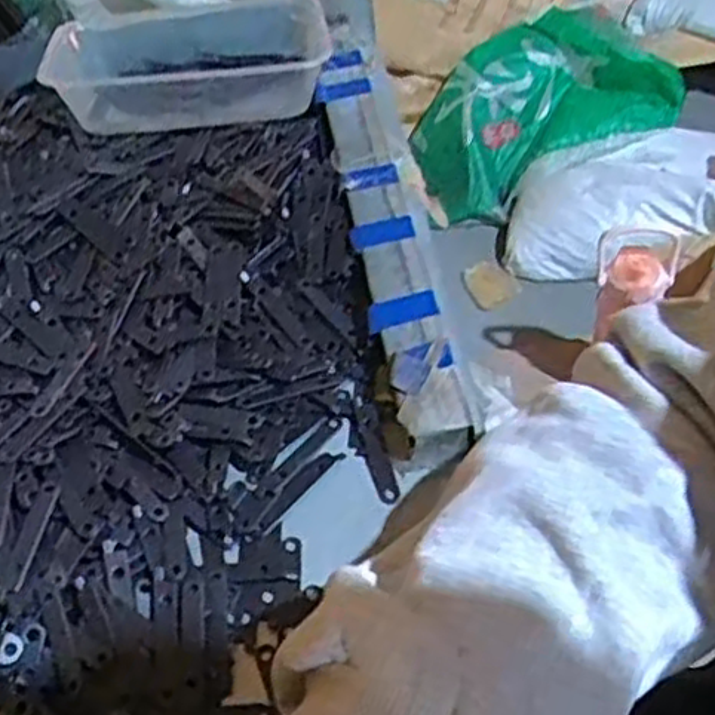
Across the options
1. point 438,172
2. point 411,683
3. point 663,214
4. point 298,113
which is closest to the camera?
point 411,683

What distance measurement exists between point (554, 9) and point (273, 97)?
4.785ft

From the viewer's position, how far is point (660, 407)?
31.9cm

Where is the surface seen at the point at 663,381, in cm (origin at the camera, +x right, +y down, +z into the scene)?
(10.7, 0.9, 32.3)

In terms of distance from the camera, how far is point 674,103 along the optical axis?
1.759 m

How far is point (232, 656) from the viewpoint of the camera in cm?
35.6

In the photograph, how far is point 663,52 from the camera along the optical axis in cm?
183.7

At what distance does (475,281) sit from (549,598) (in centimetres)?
143.5

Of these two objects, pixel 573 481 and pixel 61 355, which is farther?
pixel 61 355

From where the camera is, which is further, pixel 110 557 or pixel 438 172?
pixel 438 172

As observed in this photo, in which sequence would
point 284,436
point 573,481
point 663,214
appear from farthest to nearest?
1. point 663,214
2. point 284,436
3. point 573,481

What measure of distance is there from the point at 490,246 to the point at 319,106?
1.213 meters

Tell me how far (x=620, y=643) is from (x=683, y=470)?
60 millimetres

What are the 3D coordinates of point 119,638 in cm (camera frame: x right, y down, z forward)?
(-9.0, 10.7, 35.2)

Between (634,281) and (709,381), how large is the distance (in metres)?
0.993

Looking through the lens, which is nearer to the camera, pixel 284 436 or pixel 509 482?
pixel 509 482

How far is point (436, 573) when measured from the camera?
29.6 centimetres

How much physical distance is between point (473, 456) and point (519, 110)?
1511mm

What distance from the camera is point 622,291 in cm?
127.0

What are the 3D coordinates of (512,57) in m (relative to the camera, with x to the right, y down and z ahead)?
(0.293, -0.566, 1.770)

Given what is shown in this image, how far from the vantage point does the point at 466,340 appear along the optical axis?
5.103ft

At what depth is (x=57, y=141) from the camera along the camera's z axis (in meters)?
0.546

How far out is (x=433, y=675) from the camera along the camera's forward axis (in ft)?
0.835
